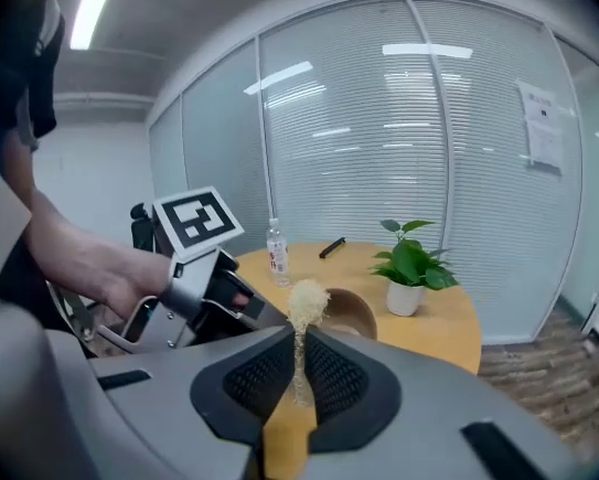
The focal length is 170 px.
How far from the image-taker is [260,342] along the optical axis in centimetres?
7.7

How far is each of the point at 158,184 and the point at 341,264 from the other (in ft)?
8.87

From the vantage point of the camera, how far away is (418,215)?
78.5 centimetres

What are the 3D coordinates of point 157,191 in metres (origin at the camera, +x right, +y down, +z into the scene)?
(-2.096, -0.729, 1.997)

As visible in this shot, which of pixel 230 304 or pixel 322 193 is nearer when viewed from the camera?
pixel 230 304

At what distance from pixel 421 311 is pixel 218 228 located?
18.86 inches

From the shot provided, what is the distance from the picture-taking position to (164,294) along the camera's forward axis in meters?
0.10

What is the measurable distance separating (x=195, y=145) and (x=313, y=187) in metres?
1.37

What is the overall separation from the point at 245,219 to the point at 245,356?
1.40 meters

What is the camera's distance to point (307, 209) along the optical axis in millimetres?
1089

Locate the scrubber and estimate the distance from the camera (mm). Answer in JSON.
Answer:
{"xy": [307, 301], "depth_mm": 111}

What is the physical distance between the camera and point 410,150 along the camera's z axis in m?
0.72

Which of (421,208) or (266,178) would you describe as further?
(266,178)

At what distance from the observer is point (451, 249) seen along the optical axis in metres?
0.73

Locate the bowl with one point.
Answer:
[354, 315]

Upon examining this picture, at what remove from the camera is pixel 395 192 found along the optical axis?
0.81 meters

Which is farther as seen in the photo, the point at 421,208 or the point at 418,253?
the point at 421,208

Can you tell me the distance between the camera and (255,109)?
1.06m

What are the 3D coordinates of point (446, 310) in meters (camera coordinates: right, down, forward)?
(0.383, 0.183, 0.326)
